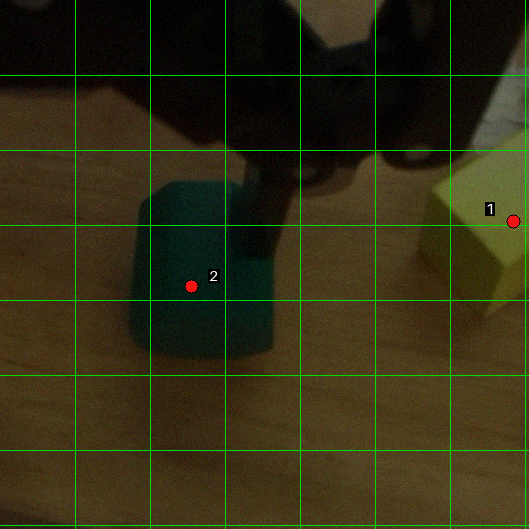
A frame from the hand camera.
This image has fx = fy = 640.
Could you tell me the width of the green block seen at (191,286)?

3.8cm.

